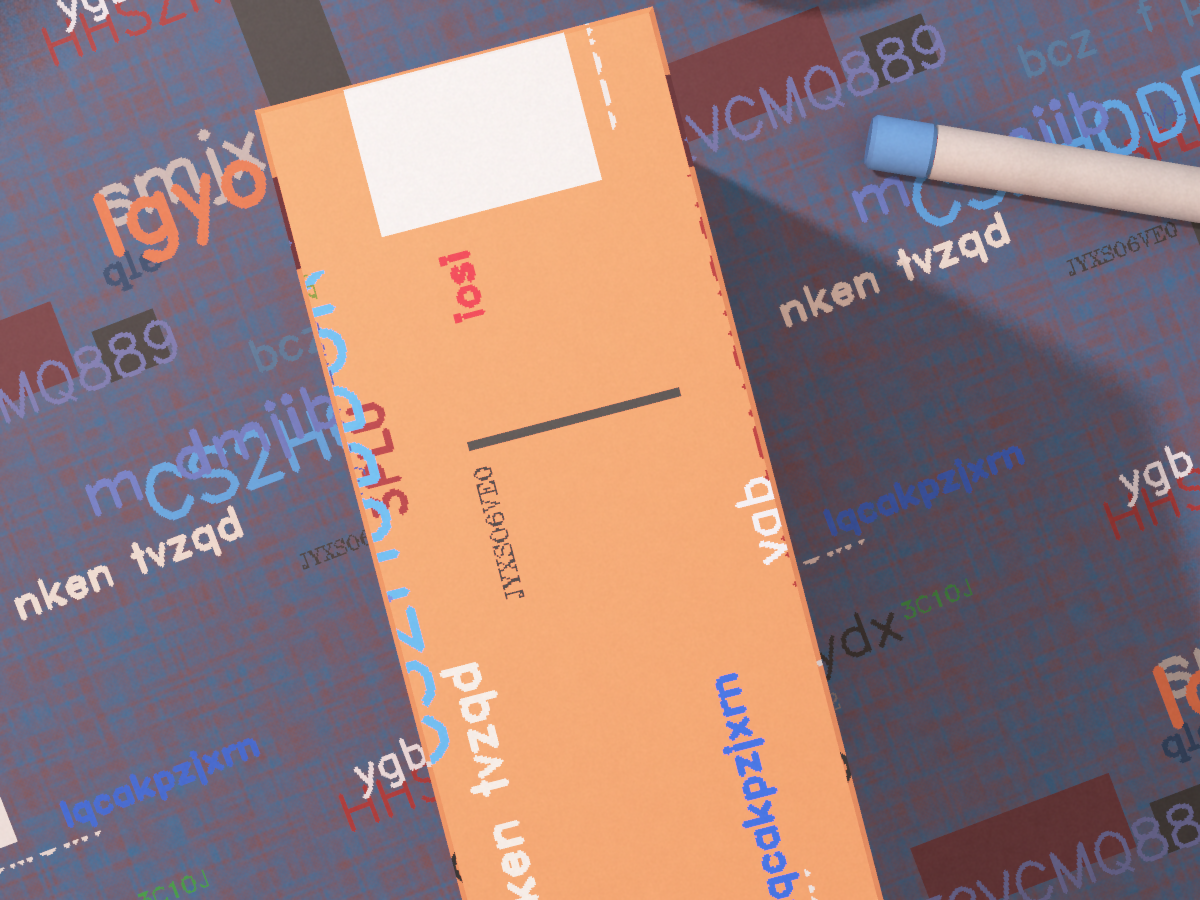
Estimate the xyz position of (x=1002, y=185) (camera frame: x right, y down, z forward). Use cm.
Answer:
(8.7, -5.7, 60.9)

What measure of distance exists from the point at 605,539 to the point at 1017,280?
9.51 inches

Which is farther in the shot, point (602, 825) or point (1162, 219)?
point (1162, 219)

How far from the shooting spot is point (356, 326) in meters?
0.400

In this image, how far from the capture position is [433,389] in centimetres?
40.0

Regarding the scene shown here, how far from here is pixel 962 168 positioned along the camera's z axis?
1.992ft

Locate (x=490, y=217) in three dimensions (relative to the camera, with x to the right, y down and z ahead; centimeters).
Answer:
(-1.6, -3.3, 40.0)

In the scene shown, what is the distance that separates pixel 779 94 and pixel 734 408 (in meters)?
0.230

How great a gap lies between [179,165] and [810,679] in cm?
26.6

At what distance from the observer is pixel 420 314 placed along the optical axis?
0.400 m

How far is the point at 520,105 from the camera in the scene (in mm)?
399

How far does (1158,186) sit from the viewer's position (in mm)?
606

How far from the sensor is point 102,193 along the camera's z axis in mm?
618

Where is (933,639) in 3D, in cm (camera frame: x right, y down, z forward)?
(7.4, 4.2, 62.2)

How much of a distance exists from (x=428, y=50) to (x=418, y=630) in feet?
0.801

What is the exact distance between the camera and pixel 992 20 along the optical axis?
0.617m

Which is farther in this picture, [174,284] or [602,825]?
[174,284]

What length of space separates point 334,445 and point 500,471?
22.4 centimetres

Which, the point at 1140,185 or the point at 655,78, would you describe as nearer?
the point at 655,78

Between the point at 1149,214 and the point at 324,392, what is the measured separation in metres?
0.185

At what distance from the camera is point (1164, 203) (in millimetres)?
608
